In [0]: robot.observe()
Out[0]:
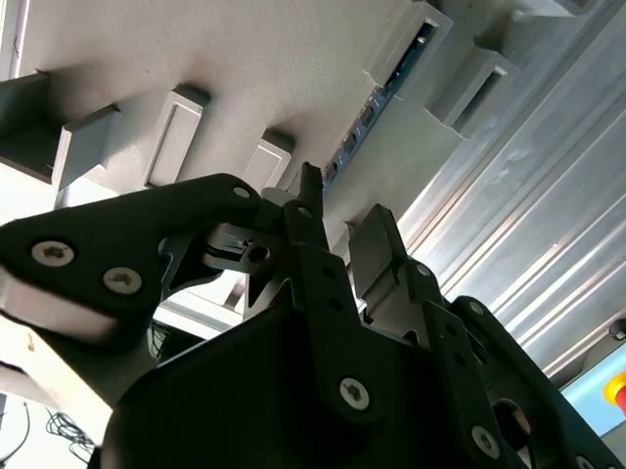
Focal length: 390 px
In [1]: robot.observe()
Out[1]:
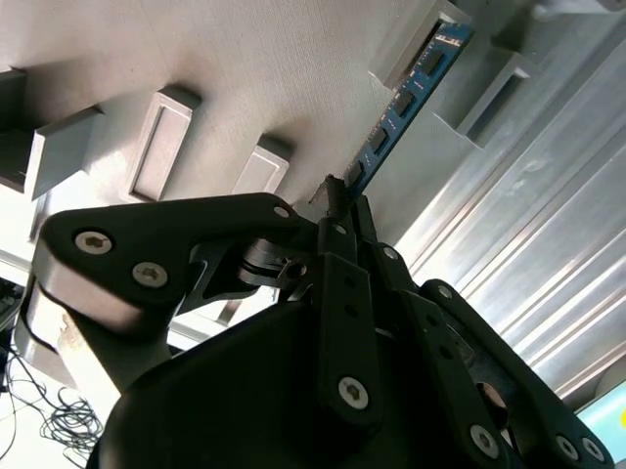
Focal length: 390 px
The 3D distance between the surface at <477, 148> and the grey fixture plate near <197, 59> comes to 5.4 in.
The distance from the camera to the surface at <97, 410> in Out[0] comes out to 2.5 in.
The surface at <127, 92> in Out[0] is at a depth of 7.5 in.
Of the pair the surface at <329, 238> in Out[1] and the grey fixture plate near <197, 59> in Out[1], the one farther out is the grey fixture plate near <197, 59> in Out[1].
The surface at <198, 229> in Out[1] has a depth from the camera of 3.7 in.
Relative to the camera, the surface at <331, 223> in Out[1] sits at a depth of 5.1 in.
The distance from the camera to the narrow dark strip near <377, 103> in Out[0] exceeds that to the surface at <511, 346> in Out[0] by 2.6 in.
